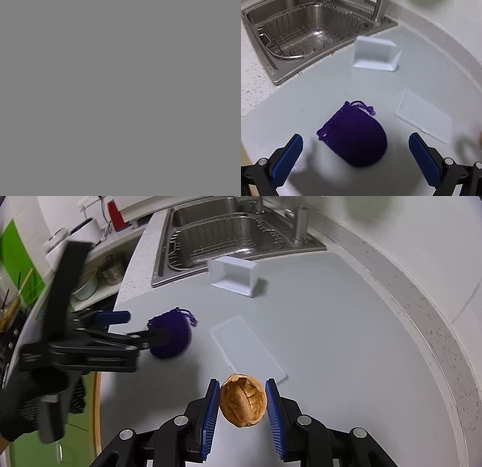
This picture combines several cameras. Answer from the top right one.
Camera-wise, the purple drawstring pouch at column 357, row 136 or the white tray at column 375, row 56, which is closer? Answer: The purple drawstring pouch is in front.
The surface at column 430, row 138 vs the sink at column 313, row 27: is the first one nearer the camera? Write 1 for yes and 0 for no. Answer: 1
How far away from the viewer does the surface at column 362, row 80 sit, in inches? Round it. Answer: Close to 8 inches.
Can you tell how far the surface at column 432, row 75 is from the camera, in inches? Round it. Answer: Around 10 inches.
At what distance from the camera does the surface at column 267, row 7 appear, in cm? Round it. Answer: I'd say 45 centimetres.
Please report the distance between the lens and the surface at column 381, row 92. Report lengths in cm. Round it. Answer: 19 centimetres.
